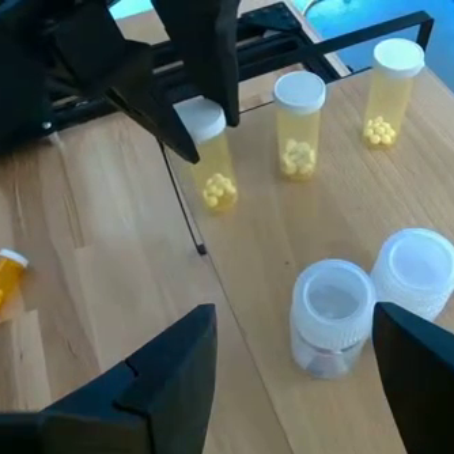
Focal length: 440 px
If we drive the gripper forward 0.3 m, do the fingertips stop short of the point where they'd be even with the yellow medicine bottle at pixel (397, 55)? nope
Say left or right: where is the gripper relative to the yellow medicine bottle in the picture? left
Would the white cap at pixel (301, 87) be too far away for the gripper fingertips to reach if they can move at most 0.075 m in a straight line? yep
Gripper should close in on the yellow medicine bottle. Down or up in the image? up
